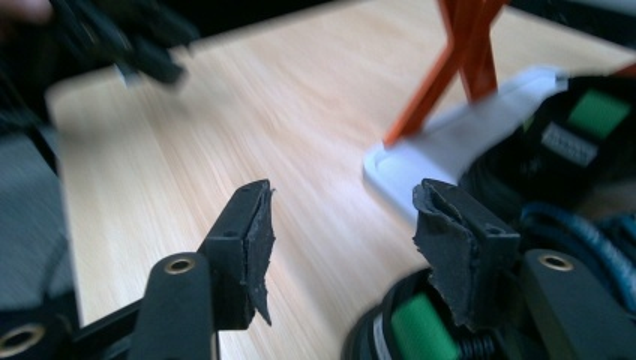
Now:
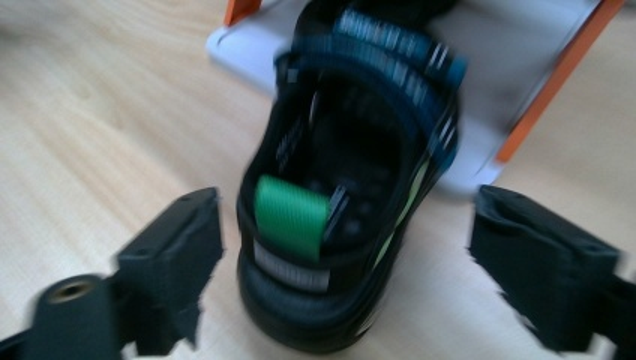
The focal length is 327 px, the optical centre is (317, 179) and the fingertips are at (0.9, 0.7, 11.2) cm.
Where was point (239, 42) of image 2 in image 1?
[396, 167]
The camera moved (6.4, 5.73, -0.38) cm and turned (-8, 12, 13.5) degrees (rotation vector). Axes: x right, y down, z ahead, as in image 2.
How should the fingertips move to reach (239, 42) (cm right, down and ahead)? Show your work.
Same point in image 1: (396, 167)
Lens distortion: small
Corrected for the turn = (396, 167) rotated by (8, -12, -13.5) degrees = (317, 112)
Shift in x = 317 - 239 = 78 px
Pixels from centre = 317 - 317 = 0 px
Depth = (focal length * move right - pixels from centre * move ahead) / shift = (327 * 6.4 - 0 * (-0.38)) / 78 = (2092.8 - 0) / 78 = 2092.8 / 78 = 26.8 cm
Right of the camera = (x - centre x) * depth / focal length = (239 - 317) * 26.8 / 327 = -6.4 cm
Down from the camera = (y - centre y) * depth / focal length = (42 - 179) * 26.8 / 327 = -11.2 cm
Offset = (right, down, depth) - fingertips = (-6.4, -11.2, 26.8) - (0.9, 0.7, 11.2) = (-7.3, -11.9, 15.6) cm
Would the fingertips close on that exact spot? no
